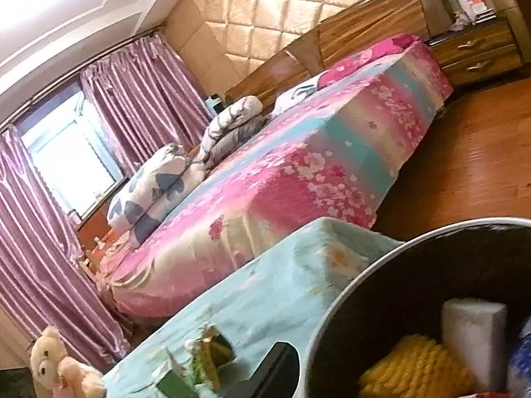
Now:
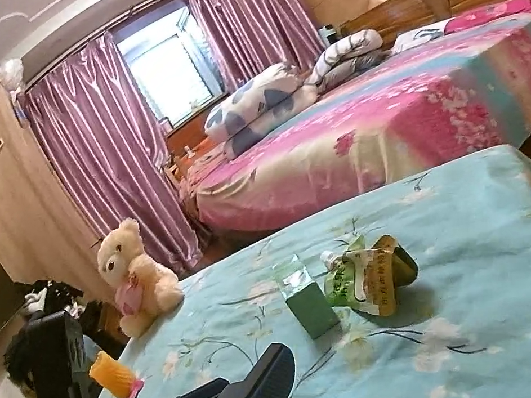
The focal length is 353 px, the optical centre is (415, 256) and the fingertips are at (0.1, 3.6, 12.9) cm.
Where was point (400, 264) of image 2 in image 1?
[218, 349]
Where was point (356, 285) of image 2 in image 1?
[201, 367]
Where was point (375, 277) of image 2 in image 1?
[204, 361]
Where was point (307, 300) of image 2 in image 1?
[171, 384]
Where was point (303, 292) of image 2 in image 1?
[165, 379]
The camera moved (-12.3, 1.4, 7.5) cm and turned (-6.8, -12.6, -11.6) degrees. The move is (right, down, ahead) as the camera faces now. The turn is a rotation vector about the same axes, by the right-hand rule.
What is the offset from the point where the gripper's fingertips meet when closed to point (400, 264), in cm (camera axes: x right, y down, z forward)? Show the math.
Match in image 1: (218, 349)
Lens distortion: too large to triangulate
Depth ≈ 26.8 cm
Right of the camera = (x − centre x) × depth ÷ focal length = (400 − 415) × 26.8 ÷ 353 = -1.1 cm
Down from the camera = (y − centre y) × depth ÷ focal length = (264 − 256) × 26.8 ÷ 353 = 0.6 cm
From the fingertips = (right, down, depth) − fingertips = (-1.1, 0.6, 26.8) − (0.1, 3.6, 12.9) = (-1.2, -3.0, 13.9) cm
Between the fingers? no
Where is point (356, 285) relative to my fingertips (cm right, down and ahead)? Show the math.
Match in image 1: (201, 367)
Lens distortion: too large to triangulate
Depth ≈ 30.5 cm
Right of the camera = (x − centre x) × depth ÷ focal length = (356 − 415) × 30.5 ÷ 353 = -5.1 cm
Down from the camera = (y − centre y) × depth ÷ focal length = (285 − 256) × 30.5 ÷ 353 = 2.5 cm
From the fingertips = (right, down, depth) − fingertips = (-5.1, 2.5, 30.5) − (0.1, 3.6, 12.9) = (-5.2, -1.1, 17.6) cm
Between the fingers? no
